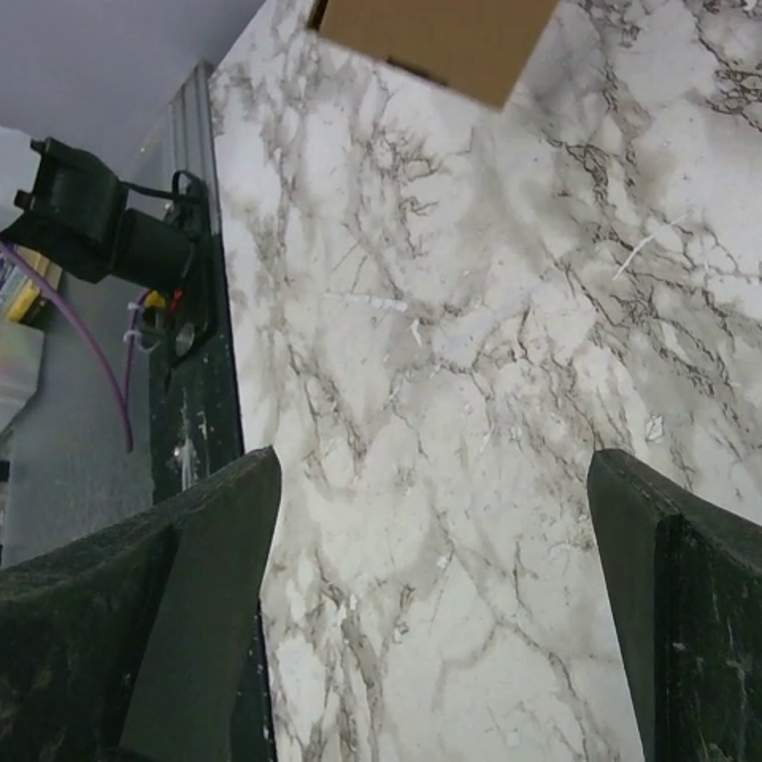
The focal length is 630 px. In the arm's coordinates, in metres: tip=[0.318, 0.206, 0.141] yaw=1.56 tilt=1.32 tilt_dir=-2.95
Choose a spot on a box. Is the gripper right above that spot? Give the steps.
Box: pixel (470, 46)
Going straight down, the gripper lands at: (649, 521)
Gap right in the image ≈ -0.027 m
Gap up in the image ≈ 0.209 m
Image right, in the arm's axes = (cos(yaw), sin(yaw)) = (cos(1.56), sin(1.56)) = (0.011, 1.000)
Image up, in the arm's axes = (-sin(yaw), cos(yaw)) = (-1.000, 0.011)
Move = gap right × image right + gap up × image up = -0.027 × (0.011, 1.000) + 0.209 × (-1.000, 0.011) = (-0.209, -0.025) m
Target = tip + move = (0.318, 0.206) + (-0.209, -0.025) = (0.109, 0.181) m
Distance to move = √((-0.209)² + (-0.025)²) = 0.210 m
Lined up (within 0.02 m)? 0.210 ≥ 0.02, so no
